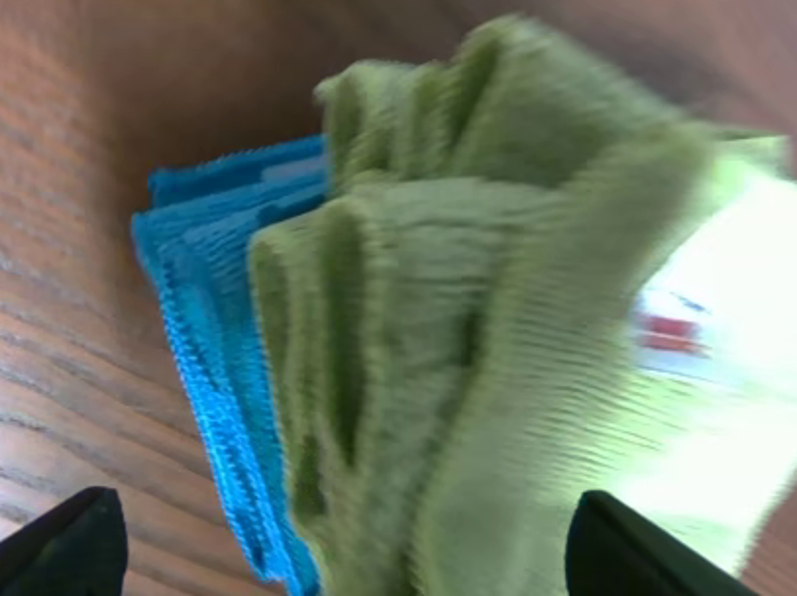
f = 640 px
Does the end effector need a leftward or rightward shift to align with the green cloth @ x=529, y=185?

right

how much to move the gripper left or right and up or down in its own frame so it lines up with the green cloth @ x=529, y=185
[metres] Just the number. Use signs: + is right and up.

[0.036, 0.038]

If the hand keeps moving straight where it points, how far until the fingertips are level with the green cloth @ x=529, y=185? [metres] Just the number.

0.044

